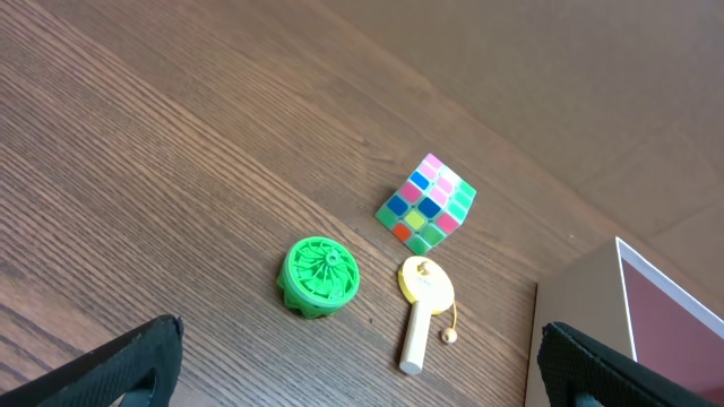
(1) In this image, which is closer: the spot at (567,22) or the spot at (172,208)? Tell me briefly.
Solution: The spot at (172,208) sits closer.
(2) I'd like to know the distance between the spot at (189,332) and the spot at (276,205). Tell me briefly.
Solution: Approximately 4 inches.
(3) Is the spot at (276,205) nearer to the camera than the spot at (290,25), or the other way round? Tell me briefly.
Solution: The spot at (276,205), it seems.
